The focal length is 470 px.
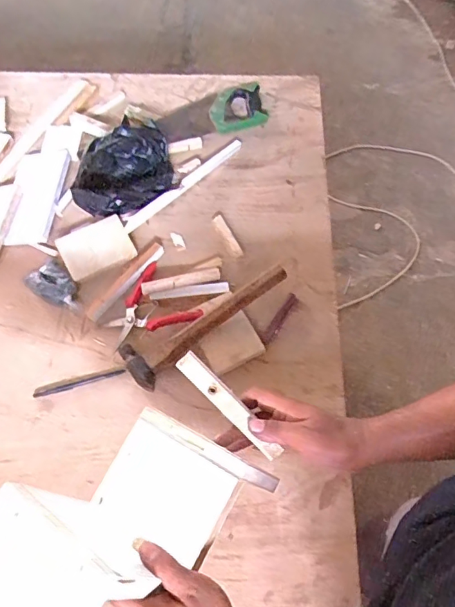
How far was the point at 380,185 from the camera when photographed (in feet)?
5.837

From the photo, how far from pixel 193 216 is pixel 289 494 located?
525 mm

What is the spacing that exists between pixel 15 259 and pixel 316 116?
0.683 meters

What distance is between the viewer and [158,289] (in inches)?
32.05

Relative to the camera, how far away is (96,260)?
853mm

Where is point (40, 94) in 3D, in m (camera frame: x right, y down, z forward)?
(-0.420, -0.471, 1.069)

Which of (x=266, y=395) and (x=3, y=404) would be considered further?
(x=3, y=404)

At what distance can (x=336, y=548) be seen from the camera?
0.653 meters

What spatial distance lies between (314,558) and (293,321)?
1.163 ft

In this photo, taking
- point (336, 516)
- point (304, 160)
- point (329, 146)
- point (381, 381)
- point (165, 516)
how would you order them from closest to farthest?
point (165, 516) < point (336, 516) < point (304, 160) < point (381, 381) < point (329, 146)

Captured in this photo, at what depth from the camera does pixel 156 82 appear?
3.534ft

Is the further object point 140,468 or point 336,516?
point 336,516

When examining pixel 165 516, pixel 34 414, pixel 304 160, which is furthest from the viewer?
pixel 304 160

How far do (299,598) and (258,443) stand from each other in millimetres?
288

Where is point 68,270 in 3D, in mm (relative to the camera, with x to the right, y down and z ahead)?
(-282, -58, 844)

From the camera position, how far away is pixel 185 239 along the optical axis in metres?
0.900

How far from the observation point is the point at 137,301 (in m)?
0.823

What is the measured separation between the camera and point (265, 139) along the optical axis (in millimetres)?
1008

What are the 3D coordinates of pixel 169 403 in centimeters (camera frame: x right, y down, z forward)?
(-9.2, 15.9, 75.9)

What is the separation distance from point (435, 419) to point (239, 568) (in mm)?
363

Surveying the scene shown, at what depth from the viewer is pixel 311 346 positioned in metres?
0.789

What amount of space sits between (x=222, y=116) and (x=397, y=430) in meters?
0.761

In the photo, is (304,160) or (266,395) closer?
(266,395)
